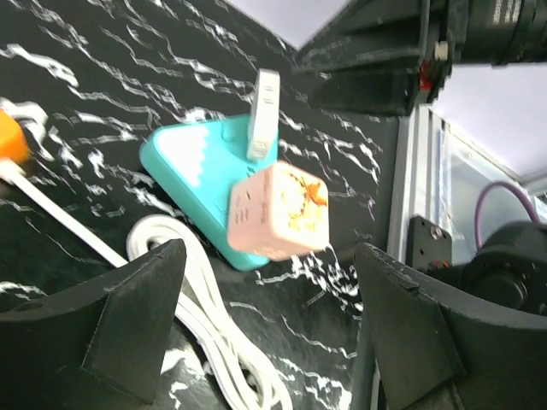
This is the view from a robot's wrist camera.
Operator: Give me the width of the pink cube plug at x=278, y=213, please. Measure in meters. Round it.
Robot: 0.08 m
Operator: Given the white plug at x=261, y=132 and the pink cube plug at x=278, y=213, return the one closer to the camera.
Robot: the pink cube plug
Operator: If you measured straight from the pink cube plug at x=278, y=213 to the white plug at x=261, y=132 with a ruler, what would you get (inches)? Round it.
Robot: 3 in
